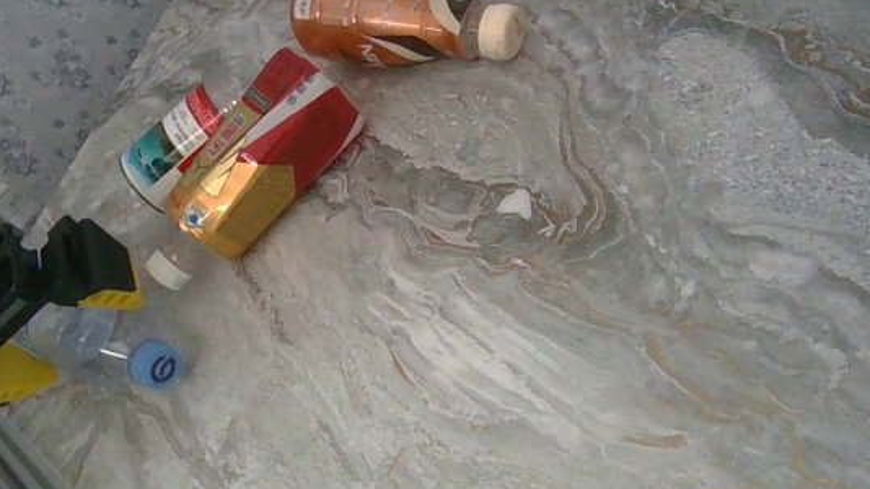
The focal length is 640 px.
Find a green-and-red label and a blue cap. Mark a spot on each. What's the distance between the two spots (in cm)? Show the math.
Green-and-red label: pixel (175, 147), depth ≈ 45.9 cm
Blue cap: pixel (160, 367), depth ≈ 43.7 cm
Difference across the image ≈ 15.7 cm
Depth difference = 45.9 − 43.7 = 2.2 cm
Straight-line distance = √(difference across the image² + depth difference²) = √(15.7² + 2.2²) = 15.9 cm
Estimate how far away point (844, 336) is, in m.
0.250
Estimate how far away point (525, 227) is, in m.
0.349
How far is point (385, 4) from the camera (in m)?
0.411
